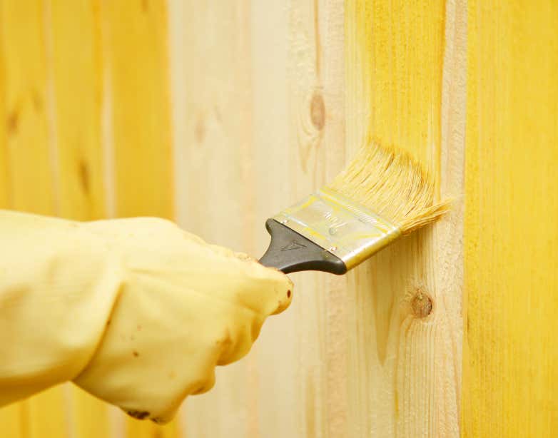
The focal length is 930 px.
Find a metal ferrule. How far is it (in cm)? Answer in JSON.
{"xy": [339, 226], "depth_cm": 57.3}
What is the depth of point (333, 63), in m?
0.649
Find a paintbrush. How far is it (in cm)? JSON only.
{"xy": [354, 213], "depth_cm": 57.8}
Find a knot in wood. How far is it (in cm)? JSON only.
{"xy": [317, 110], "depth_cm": 66.9}
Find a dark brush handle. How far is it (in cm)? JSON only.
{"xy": [297, 252], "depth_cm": 56.6}
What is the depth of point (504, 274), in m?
0.586
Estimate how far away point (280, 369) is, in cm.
75.0
